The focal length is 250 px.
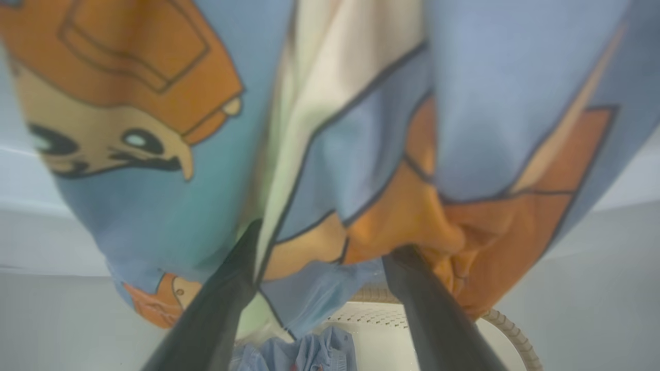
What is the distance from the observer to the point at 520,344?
19.3 cm

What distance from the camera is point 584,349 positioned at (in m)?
0.33

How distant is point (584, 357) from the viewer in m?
0.33

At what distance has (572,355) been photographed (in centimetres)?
32.3
